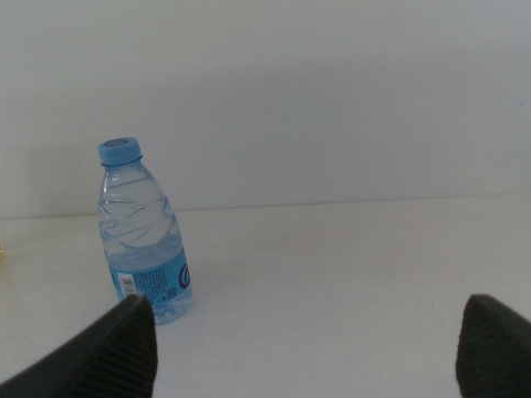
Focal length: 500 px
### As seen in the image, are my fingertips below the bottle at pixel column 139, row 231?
Yes

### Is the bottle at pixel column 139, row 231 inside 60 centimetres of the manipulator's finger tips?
Yes

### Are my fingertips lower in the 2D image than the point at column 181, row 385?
No

